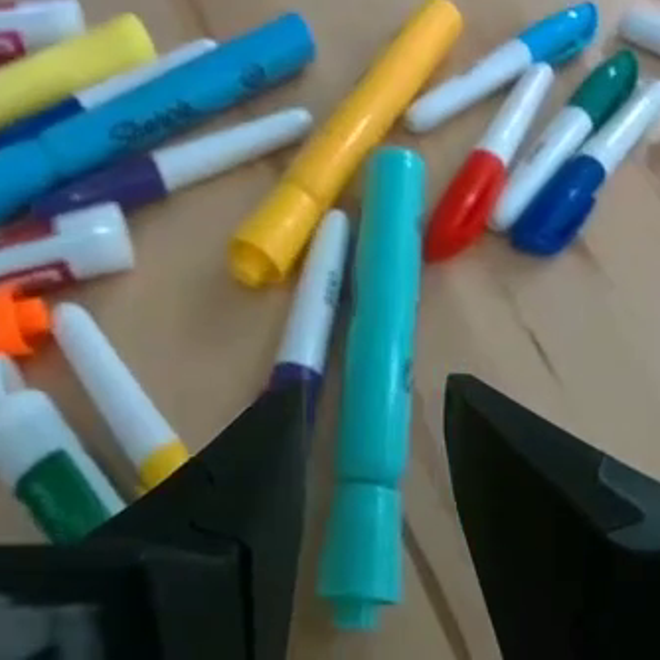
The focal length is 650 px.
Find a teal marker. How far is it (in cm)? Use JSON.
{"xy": [370, 376], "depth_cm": 15.5}
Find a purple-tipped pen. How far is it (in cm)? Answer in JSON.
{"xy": [311, 303], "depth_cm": 16.9}
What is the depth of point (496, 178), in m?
0.189
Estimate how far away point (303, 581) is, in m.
0.146
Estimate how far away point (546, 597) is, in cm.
7.2
